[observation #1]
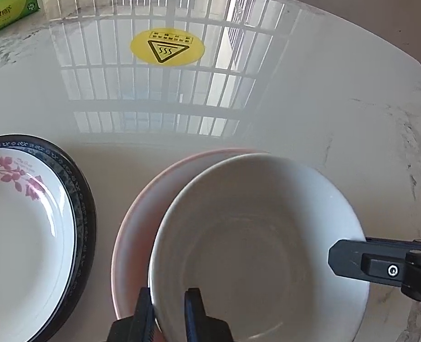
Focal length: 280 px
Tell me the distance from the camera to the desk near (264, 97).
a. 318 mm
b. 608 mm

a.

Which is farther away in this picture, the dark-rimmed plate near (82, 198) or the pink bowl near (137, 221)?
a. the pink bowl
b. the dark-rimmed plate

b.

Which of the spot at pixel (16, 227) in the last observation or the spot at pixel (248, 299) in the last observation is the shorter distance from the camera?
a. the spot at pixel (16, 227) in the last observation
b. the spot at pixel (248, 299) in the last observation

b.

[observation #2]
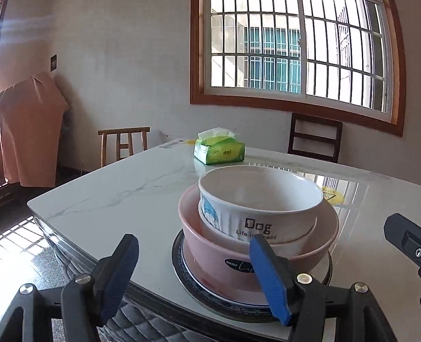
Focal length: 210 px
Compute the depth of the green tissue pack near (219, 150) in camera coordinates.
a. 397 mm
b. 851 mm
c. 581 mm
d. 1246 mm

c.

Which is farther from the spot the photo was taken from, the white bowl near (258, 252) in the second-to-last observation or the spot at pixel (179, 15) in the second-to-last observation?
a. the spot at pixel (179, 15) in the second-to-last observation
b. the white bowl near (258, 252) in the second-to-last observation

a.

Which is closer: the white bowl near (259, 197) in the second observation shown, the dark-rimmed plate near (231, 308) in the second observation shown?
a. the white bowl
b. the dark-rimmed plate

b.

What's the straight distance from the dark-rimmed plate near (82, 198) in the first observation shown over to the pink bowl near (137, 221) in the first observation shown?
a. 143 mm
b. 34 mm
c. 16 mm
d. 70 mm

d.

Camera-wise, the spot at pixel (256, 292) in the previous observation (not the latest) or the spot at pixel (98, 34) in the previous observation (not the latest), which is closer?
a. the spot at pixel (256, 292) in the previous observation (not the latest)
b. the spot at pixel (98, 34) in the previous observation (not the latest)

a.

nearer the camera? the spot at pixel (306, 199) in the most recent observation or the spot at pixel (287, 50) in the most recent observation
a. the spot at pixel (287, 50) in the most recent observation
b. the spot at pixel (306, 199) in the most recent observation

b.

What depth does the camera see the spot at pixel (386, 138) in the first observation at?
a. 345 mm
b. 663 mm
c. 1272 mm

a.

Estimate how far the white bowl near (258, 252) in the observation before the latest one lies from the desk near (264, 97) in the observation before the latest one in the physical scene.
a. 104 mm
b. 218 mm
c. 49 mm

b.

